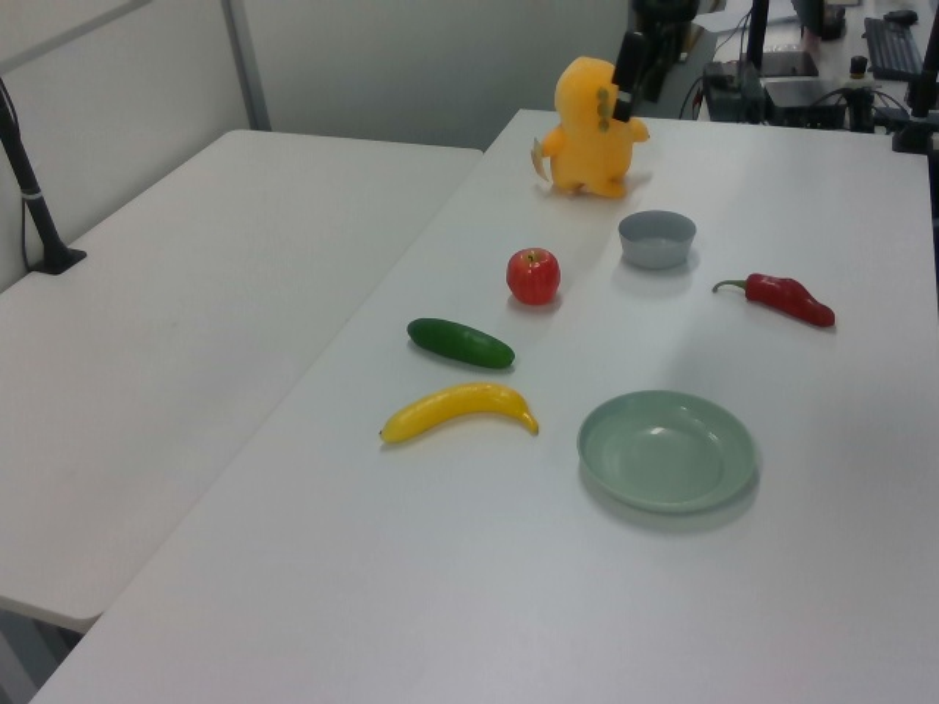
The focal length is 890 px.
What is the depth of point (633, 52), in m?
0.987
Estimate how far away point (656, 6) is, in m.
0.983
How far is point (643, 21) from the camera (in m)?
0.998
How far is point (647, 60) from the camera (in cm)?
102.7
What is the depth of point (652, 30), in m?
0.997
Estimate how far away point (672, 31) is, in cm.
104.4
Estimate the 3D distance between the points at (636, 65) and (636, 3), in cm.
7.3
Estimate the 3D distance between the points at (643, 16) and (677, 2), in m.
0.039
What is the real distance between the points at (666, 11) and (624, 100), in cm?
10.5
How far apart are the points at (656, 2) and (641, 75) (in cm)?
7.9
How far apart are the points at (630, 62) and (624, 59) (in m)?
0.008
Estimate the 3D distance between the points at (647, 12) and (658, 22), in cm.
1.6
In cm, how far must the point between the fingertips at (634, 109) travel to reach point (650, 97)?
4.4
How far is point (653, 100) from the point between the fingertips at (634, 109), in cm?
4.5
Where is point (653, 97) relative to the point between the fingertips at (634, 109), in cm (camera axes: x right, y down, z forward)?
2.9, -2.2, 2.7
